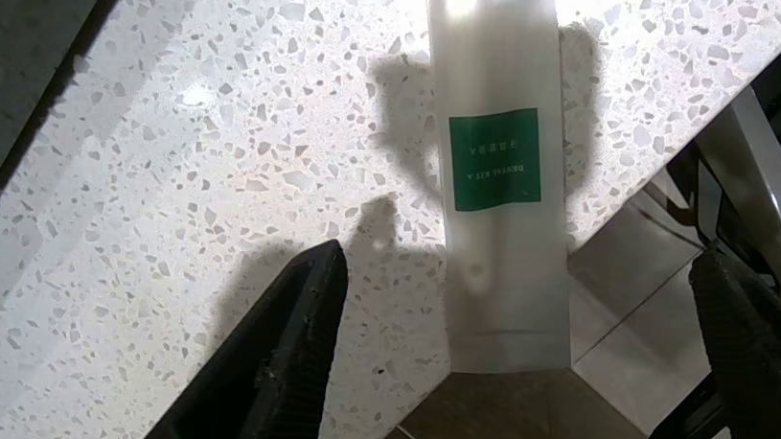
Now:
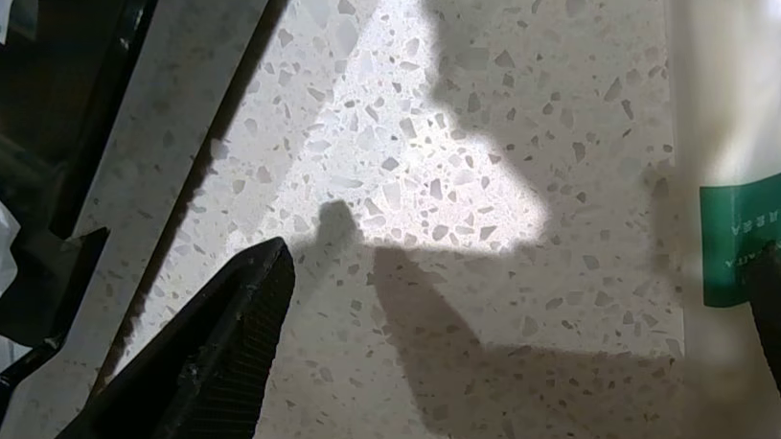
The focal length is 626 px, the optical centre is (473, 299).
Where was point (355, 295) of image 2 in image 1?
[192, 198]
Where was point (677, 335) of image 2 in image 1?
[442, 239]
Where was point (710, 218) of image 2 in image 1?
[456, 141]
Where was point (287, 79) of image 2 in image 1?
[144, 11]
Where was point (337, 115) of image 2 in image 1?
[184, 45]
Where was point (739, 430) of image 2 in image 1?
[488, 318]
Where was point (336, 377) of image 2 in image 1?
[172, 271]
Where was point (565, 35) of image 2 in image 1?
[361, 1]
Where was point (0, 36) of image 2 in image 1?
out of view
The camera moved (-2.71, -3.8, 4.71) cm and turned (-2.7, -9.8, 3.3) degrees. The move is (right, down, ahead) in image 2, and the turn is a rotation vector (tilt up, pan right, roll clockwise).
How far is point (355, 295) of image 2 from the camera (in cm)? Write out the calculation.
In image 1: (192, 198)
Lens distortion: small
Without the rotation = (192, 198) rotated by (2.7, 9.8, -3.3) degrees = (305, 187)
Disparity in y = 187 − 295 = -108 px
Pixels from centre = 187 − 299 = -112 px
Depth = (focal length × move down − pixels from centre × move ahead) / disparity = (626 × (-3.8) − (-112) × 4.71) / (-108) = (-2378.8 − (-527.52)) / (-108) = -1851.28 / (-108) = 17.1 cm
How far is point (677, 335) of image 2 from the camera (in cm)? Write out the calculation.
In image 1: (442, 239)
Lens distortion: small
Without the rotation = (442, 239) rotated by (2.7, 9.8, -3.3) degrees = (545, 207)
Disparity in x = 545 − 677 = -132 px
Pixels from centre = 545 − 473 = 72 px
Depth = (focal length × move right − pixels from centre × move ahead) / disparity = (626 × (-2.71) − 72 × 4.71) / (-132) = (-1696.46 − 339.12) / (-132) = -2035.58 / (-132) = 15.4 cm
